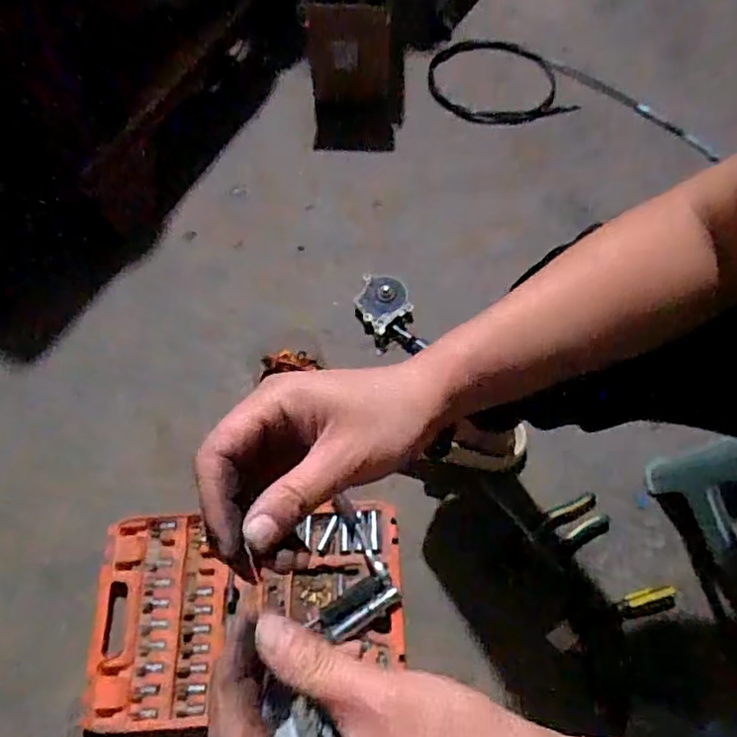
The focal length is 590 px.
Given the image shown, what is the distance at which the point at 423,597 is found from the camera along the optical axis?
2.680ft

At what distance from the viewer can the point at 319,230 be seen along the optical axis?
39.94 inches

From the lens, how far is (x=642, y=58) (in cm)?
120.2

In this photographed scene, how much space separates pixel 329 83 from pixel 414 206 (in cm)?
37.1

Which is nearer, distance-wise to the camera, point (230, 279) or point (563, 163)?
point (230, 279)

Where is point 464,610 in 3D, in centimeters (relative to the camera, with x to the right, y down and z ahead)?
(13.0, 32.5, 80.7)

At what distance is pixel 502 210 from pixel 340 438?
897 millimetres

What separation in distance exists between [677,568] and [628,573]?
0.207 ft

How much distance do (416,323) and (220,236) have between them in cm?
36.1

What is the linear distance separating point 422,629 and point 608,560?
0.27 meters

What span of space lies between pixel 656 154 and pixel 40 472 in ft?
3.85

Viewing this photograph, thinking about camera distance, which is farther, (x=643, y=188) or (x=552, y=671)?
(x=643, y=188)

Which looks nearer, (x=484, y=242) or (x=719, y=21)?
(x=484, y=242)

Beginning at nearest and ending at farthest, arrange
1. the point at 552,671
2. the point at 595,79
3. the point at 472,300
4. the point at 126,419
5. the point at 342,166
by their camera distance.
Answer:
1. the point at 552,671
2. the point at 126,419
3. the point at 472,300
4. the point at 342,166
5. the point at 595,79

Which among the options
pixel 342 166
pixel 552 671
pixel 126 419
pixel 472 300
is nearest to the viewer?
pixel 552 671

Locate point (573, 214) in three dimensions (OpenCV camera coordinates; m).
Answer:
(0.378, -0.285, 1.065)

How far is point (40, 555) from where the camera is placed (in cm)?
80.8

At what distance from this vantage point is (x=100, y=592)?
803 mm

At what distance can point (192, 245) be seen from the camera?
98.6 cm

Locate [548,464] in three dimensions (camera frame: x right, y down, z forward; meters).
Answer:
(0.263, 0.139, 0.861)

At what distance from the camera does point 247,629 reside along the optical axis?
0.779 feet

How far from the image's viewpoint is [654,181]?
107.0 centimetres

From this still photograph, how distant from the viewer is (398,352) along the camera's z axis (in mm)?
955
